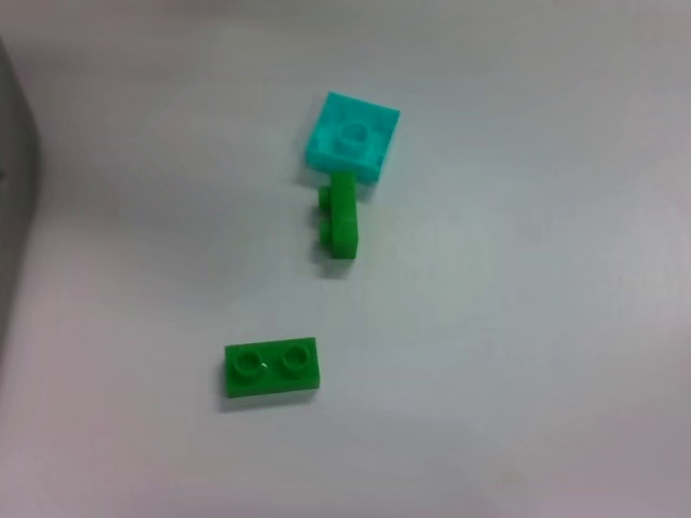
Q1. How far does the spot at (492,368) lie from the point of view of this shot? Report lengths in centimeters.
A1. Approximately 23.6 cm.

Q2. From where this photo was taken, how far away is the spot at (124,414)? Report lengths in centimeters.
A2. 21.9 cm, roughly.

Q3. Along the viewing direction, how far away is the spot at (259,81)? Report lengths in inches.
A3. Maybe 11.4 in.

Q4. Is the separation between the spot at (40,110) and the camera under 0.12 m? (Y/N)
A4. N.

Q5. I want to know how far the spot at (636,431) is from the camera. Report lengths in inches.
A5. Looks like 9.0 in.

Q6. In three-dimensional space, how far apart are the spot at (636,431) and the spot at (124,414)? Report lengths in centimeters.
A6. ~17.4 cm

